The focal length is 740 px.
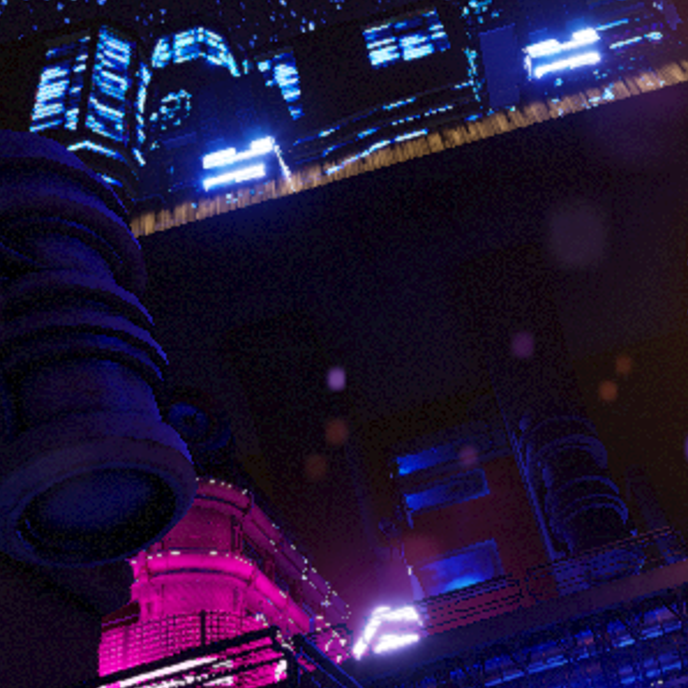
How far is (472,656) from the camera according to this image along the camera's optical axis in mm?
21764

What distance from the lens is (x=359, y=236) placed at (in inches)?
2990

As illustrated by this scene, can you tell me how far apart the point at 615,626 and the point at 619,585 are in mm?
1426

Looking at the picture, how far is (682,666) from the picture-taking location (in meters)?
20.6

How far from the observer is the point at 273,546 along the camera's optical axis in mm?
48962

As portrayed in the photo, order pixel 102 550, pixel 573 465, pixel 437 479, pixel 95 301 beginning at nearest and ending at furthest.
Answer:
pixel 102 550 → pixel 95 301 → pixel 573 465 → pixel 437 479

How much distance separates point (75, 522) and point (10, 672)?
103 inches

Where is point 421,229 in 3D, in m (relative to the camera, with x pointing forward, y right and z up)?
(74.80, 8.27, 11.18)

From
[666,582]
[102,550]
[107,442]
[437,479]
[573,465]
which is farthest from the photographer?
[437,479]

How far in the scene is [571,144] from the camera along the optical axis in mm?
74783

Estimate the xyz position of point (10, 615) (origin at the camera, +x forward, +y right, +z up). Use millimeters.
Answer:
(12022, -4852, -4141)

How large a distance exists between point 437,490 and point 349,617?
20935 millimetres

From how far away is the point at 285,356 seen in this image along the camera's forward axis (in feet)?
259

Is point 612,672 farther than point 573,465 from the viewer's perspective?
No

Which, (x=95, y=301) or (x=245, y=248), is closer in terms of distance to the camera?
(x=95, y=301)

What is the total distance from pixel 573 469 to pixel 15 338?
55.2 metres

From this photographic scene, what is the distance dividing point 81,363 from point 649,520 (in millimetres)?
66693

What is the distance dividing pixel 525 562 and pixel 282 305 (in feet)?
116

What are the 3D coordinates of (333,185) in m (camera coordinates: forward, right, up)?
(81.47, -0.26, 16.36)

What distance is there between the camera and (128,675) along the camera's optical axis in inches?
334

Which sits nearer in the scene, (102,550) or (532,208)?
(102,550)

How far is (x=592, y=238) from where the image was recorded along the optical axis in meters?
75.4

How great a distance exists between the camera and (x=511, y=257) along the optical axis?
2965 inches
